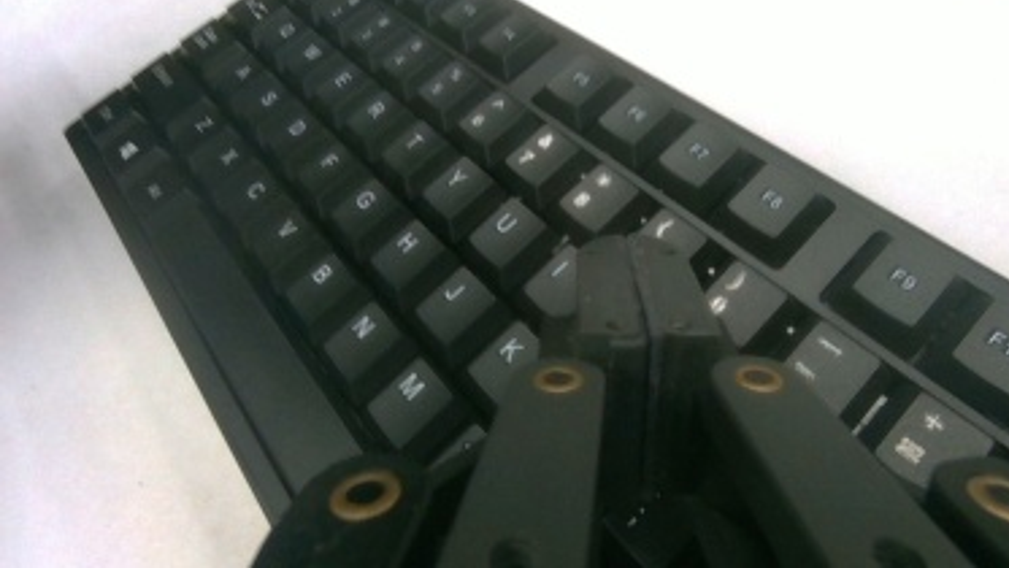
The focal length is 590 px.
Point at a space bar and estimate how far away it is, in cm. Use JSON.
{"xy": [296, 423], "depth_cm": 11.8}
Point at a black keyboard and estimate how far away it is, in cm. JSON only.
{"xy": [363, 160], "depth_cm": 15.3}
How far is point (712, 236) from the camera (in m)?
0.119
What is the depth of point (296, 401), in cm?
12.0
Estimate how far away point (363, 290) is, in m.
0.130
